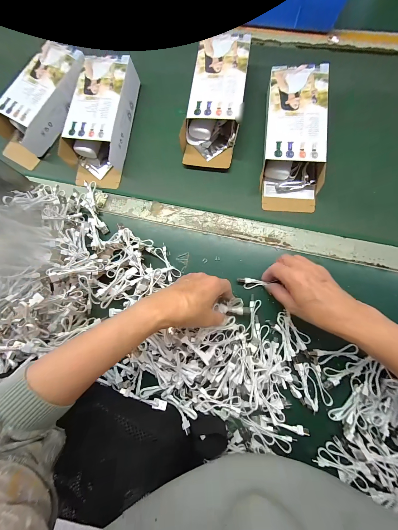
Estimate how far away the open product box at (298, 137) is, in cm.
36.7
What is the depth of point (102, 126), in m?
0.383
